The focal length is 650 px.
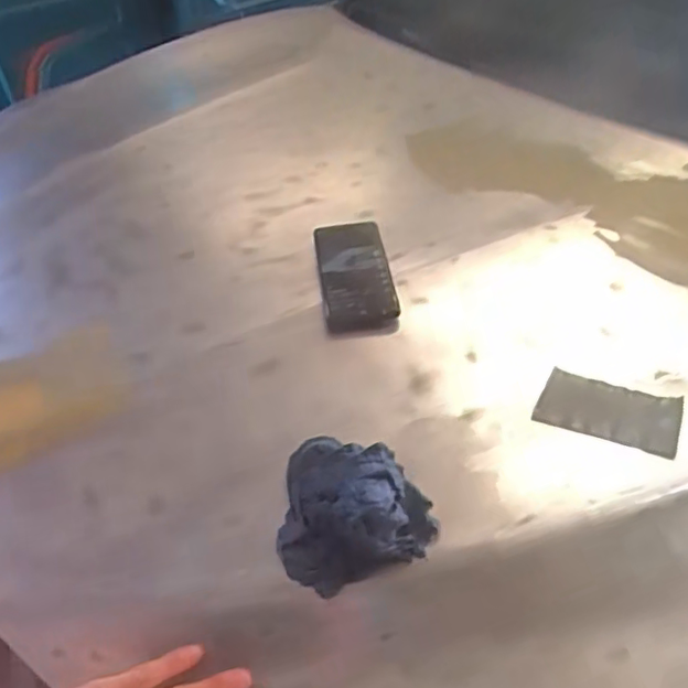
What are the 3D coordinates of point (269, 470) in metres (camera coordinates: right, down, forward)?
(-0.065, 0.111, 0.566)

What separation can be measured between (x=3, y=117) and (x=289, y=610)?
1.41m

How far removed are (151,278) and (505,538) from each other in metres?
0.50

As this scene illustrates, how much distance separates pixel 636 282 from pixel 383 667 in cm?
48.2

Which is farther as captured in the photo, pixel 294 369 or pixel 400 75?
pixel 400 75

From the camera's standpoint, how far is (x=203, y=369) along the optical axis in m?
0.65

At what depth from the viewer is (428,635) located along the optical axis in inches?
18.43

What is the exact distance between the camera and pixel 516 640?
1.509 ft

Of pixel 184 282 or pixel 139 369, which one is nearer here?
pixel 139 369

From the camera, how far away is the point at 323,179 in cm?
90.9

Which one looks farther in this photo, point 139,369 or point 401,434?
point 139,369

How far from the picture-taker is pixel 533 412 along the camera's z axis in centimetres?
58.3

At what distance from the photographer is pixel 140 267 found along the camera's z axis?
0.78 metres

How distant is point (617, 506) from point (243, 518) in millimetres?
301

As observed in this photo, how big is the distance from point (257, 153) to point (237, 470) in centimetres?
56.2

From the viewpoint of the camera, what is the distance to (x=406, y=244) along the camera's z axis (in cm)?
77.2

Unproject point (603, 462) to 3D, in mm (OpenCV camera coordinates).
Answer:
(213, 97, 530)

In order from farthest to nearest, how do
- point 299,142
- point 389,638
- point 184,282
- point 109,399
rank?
1. point 299,142
2. point 184,282
3. point 109,399
4. point 389,638

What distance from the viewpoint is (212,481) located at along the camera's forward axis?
22.38 inches

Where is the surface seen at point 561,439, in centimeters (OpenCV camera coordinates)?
(18.8, 8.2, 55.6)

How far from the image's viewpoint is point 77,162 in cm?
107.3

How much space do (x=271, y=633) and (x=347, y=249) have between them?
425mm

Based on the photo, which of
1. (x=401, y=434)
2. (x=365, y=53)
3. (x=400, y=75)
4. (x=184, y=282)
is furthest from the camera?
(x=365, y=53)
